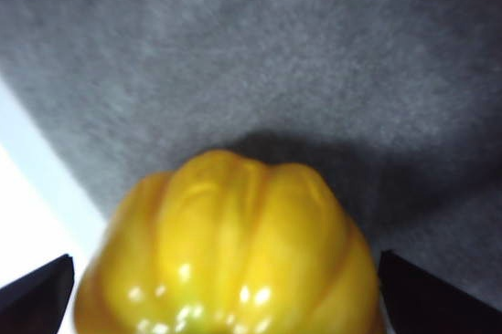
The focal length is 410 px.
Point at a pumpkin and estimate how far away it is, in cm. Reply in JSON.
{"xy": [232, 269], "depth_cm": 8.6}
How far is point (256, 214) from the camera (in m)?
0.09
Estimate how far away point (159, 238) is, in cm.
9.4
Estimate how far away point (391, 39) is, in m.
0.11
